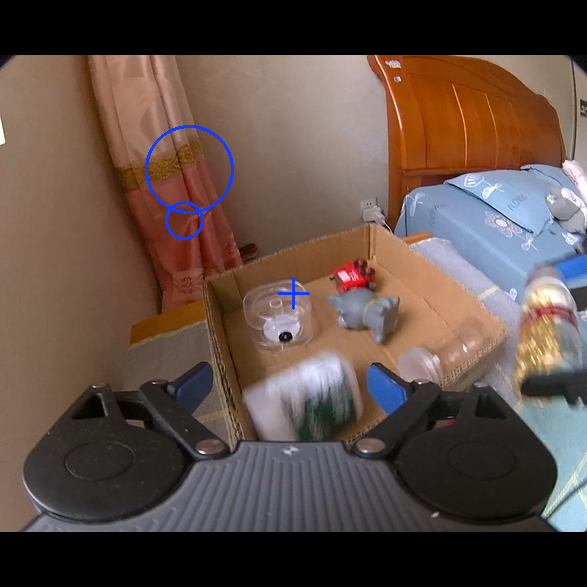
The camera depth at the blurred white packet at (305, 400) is two hundred three millimetres.
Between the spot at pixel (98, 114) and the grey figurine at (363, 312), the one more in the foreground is the grey figurine at (363, 312).
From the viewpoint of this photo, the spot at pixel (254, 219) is one thousand twenty-two millimetres away.
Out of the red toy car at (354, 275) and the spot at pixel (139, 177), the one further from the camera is the spot at pixel (139, 177).
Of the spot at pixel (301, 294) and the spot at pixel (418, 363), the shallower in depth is the spot at pixel (418, 363).
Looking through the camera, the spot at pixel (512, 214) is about six hundred fifty-eight millimetres away.
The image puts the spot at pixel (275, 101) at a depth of seven hundred sixty-two millimetres.
